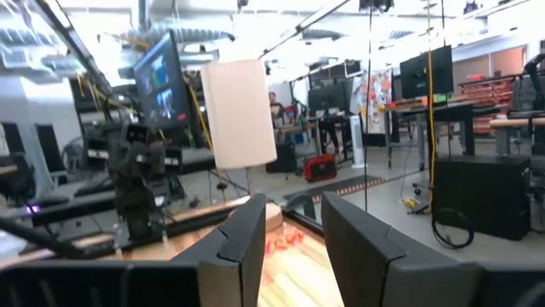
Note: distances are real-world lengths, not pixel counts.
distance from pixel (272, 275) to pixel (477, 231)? 218.0 cm
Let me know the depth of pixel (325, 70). Maybe 531.9 cm.
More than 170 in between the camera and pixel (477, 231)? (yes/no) No.
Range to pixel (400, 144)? Pixel (400, 144) sits about 462.9 cm away.
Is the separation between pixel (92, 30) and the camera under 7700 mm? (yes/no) Yes.
